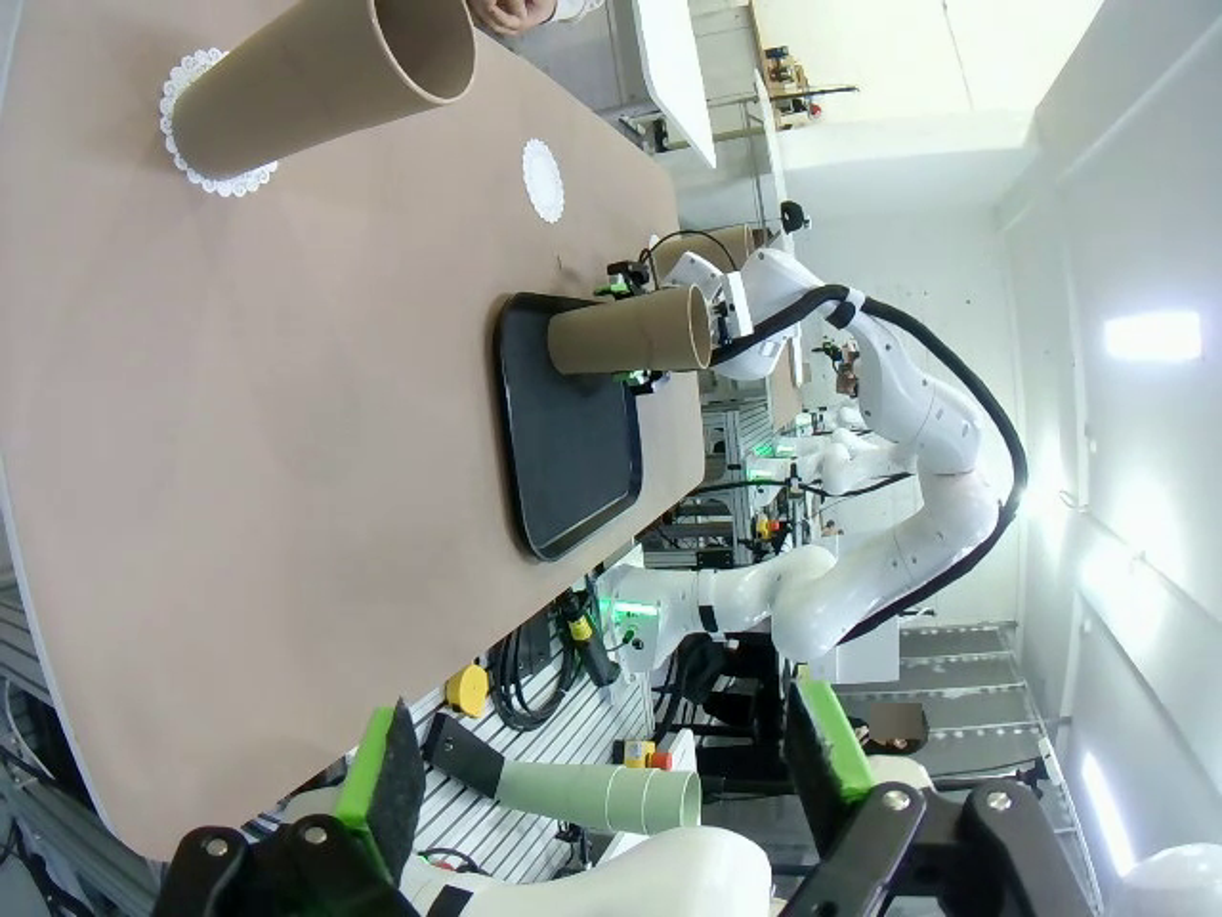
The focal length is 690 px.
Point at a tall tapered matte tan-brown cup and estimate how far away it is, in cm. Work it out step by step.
Position in the image: (655, 329)
Endpoints: (548, 333), (708, 327)
Span in the image = √((708 - 548)² + (333 - 327)²) = 160 px
True span ≈ 16.7 cm
Distance from the camera = focal length · true span / span in the image = 690 · 16.7 / 160 = 72.0 cm
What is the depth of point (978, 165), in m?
3.876
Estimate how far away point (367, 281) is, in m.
0.458
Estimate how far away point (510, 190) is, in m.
0.656
